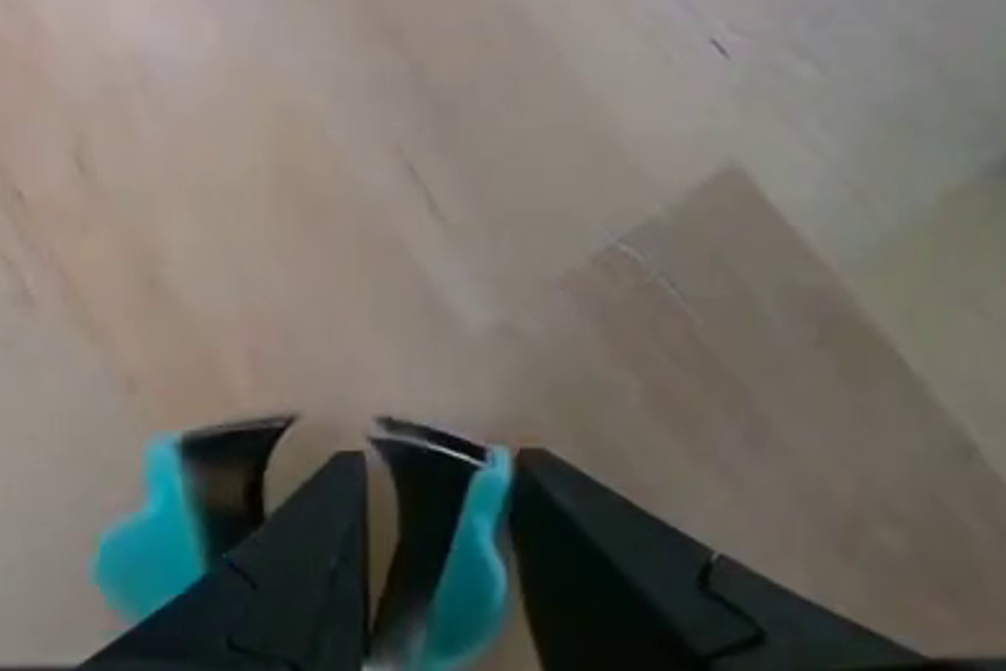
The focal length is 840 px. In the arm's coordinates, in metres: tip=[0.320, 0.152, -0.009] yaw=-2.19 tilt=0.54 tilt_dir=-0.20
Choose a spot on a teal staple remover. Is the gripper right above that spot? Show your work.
Teal staple remover: at (439, 569)
Going straight down, the gripper lands at: (463, 497)
Gap right in the image ≈ -0.002 m
Gap up in the image ≈ -0.009 m
Image right, in the arm's axes = (cos(yaw), sin(yaw)) = (cos(-2.19), sin(-2.19)) = (-0.580, -0.814)
Image up, in the arm's axes = (-sin(yaw), cos(yaw)) = (0.814, -0.580)
Move = gap right × image right + gap up × image up = -0.002 × (-0.580, -0.814) + (-0.009) × (0.814, -0.580) = (-0.006, 0.007) m
Goal = tip + move = (0.320, 0.152) + (-0.006, 0.007) = (0.314, 0.159) m
Length of the move = √((-0.006)² + 0.007²) = 0.009 m
Lined up (within 0.02 m)? 0.009 < 0.02, so yes
